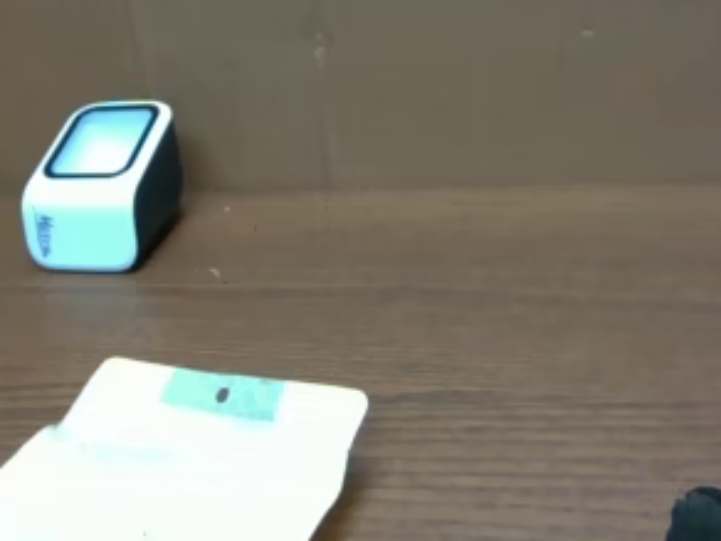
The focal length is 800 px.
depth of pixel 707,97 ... 57.6 centimeters
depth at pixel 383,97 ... 61.7 centimeters
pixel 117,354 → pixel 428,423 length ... 19.2 centimeters
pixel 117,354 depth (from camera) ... 46.7 centimeters
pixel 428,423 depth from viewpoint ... 39.4 centimeters
